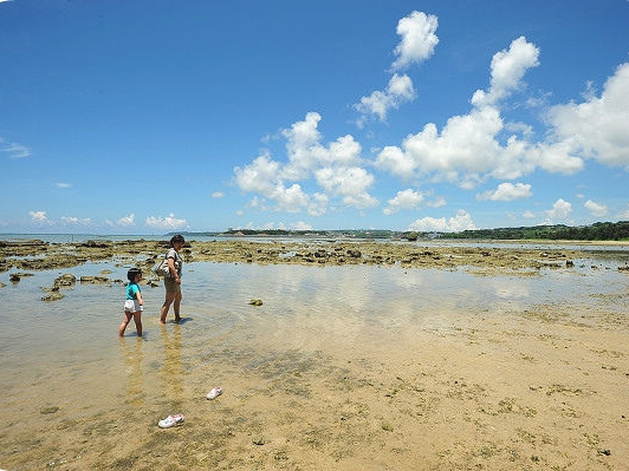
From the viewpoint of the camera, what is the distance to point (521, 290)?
62.4 ft

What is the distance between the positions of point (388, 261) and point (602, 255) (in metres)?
34.6

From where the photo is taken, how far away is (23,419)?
557 centimetres

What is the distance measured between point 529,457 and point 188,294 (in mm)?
14410

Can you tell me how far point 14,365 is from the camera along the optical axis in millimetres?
7702

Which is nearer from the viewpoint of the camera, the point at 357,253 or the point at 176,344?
the point at 176,344

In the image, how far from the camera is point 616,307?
1488cm

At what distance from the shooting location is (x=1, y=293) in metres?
15.7

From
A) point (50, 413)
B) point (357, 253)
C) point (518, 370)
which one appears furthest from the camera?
point (357, 253)

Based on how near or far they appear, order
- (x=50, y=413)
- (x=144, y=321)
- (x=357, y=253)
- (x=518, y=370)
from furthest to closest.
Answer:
1. (x=357, y=253)
2. (x=144, y=321)
3. (x=518, y=370)
4. (x=50, y=413)

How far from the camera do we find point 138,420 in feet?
18.0

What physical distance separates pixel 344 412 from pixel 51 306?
12.4 m

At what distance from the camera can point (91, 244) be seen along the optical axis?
5164cm

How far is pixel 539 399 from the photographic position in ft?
20.9

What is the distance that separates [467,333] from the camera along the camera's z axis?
10.8m

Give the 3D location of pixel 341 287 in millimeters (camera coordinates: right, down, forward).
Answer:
(1395, 2729, 19163)

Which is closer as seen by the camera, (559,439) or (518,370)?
(559,439)

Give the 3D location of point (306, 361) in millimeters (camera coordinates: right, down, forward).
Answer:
(-166, 2835, 8242)

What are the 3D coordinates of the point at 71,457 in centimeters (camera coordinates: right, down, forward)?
(-303, 278, 465)

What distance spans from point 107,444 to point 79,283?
16395 millimetres

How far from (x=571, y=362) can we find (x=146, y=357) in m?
9.60

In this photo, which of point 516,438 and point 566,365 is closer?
point 516,438

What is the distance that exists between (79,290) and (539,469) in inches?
709
